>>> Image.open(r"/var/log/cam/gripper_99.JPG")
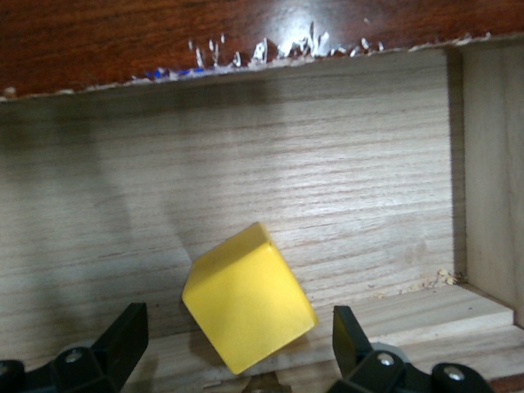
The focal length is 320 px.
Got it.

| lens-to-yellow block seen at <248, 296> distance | 0.146 m |
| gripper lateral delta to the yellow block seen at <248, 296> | right 0.003 m |
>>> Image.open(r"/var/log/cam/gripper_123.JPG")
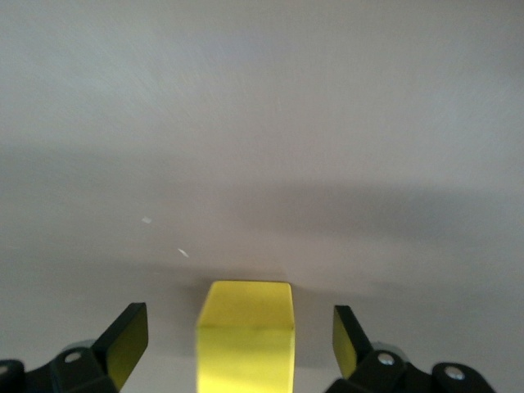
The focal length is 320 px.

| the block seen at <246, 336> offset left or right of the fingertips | right 0.002 m |
